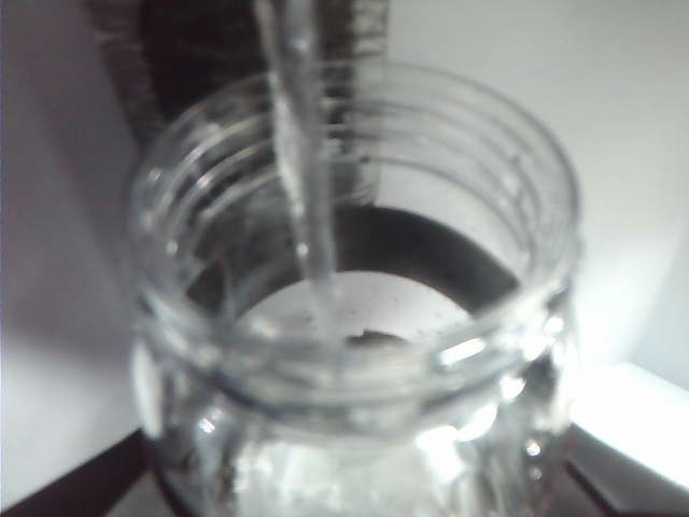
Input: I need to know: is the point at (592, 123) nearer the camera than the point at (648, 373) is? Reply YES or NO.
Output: YES
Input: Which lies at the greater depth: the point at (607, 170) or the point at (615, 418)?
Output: point at (615, 418)
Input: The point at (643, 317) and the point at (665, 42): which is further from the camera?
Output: point at (643, 317)
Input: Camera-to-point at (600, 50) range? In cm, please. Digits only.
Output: 14.1
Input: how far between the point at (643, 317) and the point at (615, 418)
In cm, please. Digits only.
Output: 4.7
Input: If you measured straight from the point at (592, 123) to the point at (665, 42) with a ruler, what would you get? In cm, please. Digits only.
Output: 3.0
